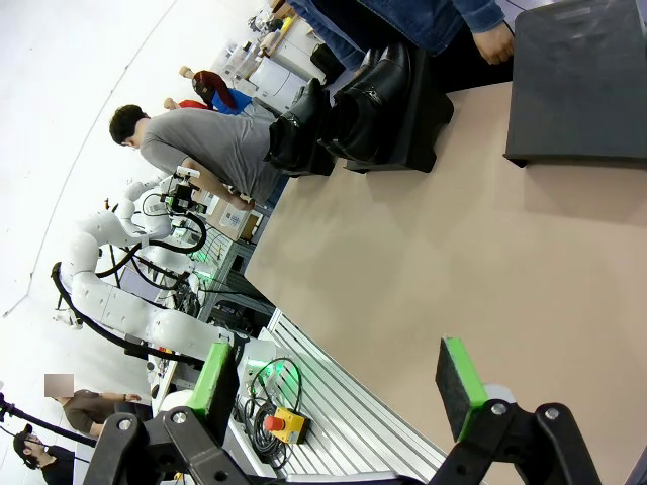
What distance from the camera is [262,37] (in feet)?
11.332

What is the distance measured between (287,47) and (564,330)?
376.8 centimetres

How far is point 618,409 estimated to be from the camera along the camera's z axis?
25.1 cm

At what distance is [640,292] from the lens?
0.914 ft

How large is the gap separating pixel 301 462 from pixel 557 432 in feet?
2.847

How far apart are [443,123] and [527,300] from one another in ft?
1.372

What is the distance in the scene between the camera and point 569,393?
0.305 metres

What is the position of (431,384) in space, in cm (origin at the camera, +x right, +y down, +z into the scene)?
(14.5, 18.3, 46.0)

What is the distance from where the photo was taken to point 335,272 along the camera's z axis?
2.526 feet

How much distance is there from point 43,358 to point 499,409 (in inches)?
142.96

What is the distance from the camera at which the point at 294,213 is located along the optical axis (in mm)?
1087

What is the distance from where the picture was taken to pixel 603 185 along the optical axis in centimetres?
35.6

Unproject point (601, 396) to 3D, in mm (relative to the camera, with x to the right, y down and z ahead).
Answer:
(281, 149, 273)

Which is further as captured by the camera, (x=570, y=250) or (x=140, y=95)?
(x=140, y=95)

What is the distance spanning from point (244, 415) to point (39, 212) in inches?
132.23

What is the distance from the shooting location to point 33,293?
300.2 cm

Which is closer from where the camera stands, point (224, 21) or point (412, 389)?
point (412, 389)

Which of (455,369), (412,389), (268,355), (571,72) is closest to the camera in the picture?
(455,369)

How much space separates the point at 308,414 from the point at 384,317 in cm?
42.4

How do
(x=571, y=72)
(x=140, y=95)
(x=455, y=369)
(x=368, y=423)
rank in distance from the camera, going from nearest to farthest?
(x=455, y=369), (x=571, y=72), (x=368, y=423), (x=140, y=95)

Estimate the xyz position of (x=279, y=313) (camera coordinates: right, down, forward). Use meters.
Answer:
(-0.148, 0.213, 1.197)

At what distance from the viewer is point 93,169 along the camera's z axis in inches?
122.29

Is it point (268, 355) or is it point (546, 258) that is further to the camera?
point (268, 355)
